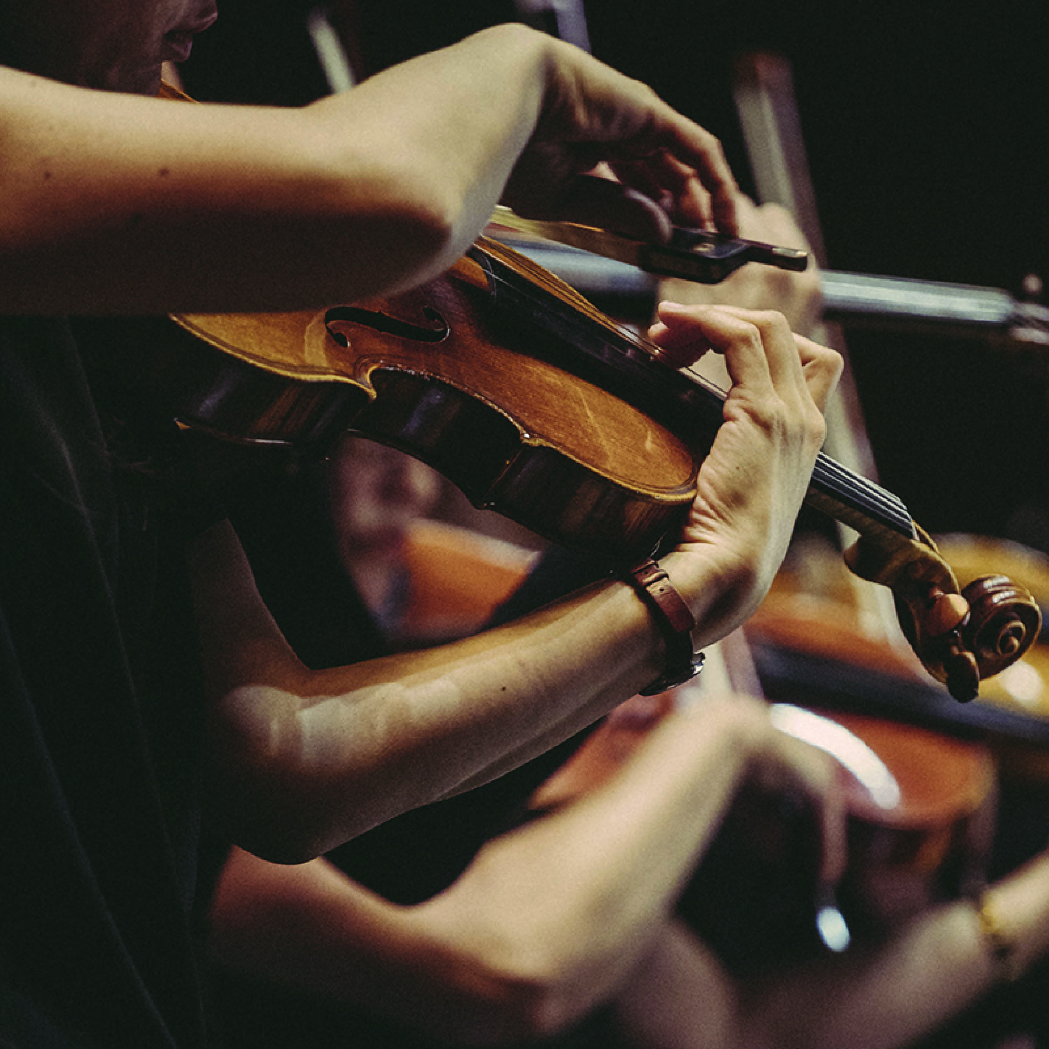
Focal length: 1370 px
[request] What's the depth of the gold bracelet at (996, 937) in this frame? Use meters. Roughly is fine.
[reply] about 0.88 m
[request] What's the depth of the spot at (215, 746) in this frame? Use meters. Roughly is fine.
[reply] about 0.43 m
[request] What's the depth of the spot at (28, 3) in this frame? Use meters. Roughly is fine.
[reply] about 0.38 m
